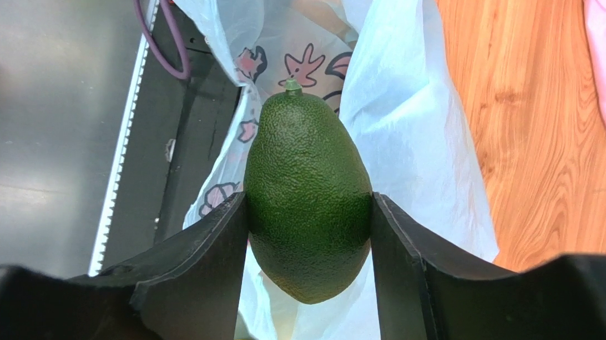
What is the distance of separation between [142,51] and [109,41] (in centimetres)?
4.2

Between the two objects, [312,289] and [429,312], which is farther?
[312,289]

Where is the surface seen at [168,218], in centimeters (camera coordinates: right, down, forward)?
(-15.9, 5.7, 42.6)

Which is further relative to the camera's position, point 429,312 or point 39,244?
point 39,244

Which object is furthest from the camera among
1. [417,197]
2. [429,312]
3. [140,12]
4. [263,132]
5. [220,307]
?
[140,12]

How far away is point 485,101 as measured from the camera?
43.0 centimetres

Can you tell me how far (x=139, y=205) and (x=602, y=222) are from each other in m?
0.561

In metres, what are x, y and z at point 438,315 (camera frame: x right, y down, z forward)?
(0.025, 0.027, 0.067)

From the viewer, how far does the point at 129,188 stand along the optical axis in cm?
42.5

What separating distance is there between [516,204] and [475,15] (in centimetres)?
23.7

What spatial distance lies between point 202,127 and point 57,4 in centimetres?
23.2

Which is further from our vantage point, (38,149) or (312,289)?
(38,149)

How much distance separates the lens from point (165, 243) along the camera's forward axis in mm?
94

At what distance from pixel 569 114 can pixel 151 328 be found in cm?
52.0

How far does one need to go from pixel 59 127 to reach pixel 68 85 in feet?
0.169

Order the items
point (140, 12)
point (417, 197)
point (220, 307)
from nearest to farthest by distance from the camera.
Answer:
point (220, 307) < point (417, 197) < point (140, 12)

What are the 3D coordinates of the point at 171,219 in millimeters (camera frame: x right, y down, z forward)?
(-156, 58, 426)

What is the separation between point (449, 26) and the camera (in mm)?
430

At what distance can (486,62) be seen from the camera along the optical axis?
43.0 cm

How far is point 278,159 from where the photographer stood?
127 millimetres

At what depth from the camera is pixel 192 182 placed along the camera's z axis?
0.427m

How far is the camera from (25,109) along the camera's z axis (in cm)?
42.5

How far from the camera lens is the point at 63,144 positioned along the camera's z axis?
42.5 cm
